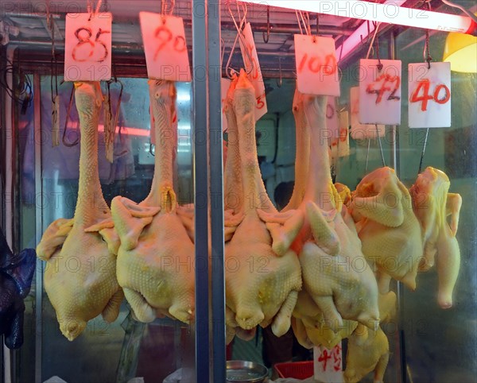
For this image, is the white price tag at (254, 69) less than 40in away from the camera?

No

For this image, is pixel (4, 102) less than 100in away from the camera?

Yes

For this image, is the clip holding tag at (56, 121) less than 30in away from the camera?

No

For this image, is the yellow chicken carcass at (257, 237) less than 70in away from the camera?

Yes

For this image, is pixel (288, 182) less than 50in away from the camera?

No

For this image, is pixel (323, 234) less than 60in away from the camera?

Yes

